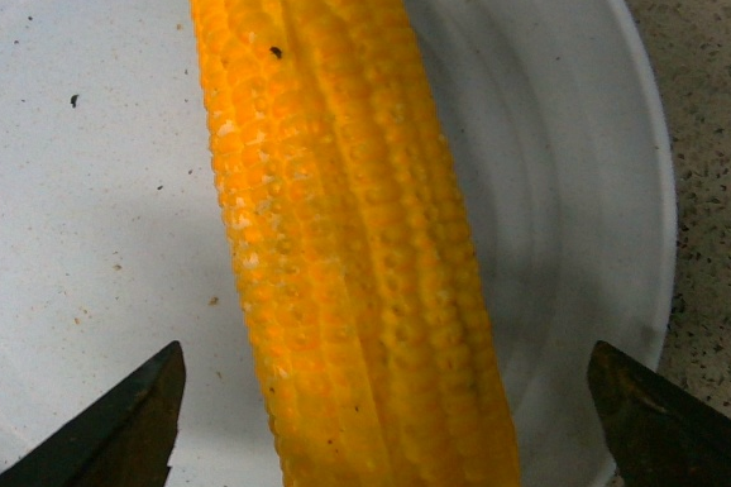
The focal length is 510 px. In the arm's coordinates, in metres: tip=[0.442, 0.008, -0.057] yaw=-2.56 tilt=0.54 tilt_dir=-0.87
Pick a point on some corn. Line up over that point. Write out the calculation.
Corn: at (353, 257)
Going straight down, the gripper lands at: (374, 354)
Offset right in the image ≈ -0.004 m
Offset up in the image ≈ 0.019 m
Image right, in the arm's axes = (cos(yaw), sin(yaw)) = (cos(-2.56), sin(-2.56)) = (-0.836, -0.549)
Image up, in the arm's axes = (-sin(yaw), cos(yaw)) = (0.549, -0.836)
Move = offset right × image right + offset up × image up = -0.004 × (-0.836, -0.549) + 0.019 × (0.549, -0.836) = (0.014, -0.014) m
Goal = tip + move = (0.442, 0.008) + (0.014, -0.014) = (0.456, -0.006) m
Distance to move = √(0.014² + (-0.014)²) = 0.01980 m
Already lined up (within 0.02 m)? 0.01980 < 0.02, so yes
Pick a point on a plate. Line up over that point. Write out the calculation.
Plate: at (80, 254)
Going straight down, the gripper lands at: (374, 354)
Offset right in the image ≈ -0.079 m
Offset up in the image ≈ 0.018 m
Image right, in the arm's axes = (cos(yaw), sin(yaw)) = (cos(-2.56), sin(-2.56)) = (-0.836, -0.549)
Image up, in the arm's axes = (-sin(yaw), cos(yaw)) = (0.549, -0.836)
Move = offset right × image right + offset up × image up = -0.079 × (-0.836, -0.549) + 0.018 × (0.549, -0.836) = (0.076, 0.028) m
Goal = tip + move = (0.442, 0.008) + (0.076, 0.028) = (0.518, 0.036) m
Distance to move = √(0.076² + 0.028²) = 0.081 m
Already lined up (within 0.02 m)? 0.081 ≥ 0.02, so no
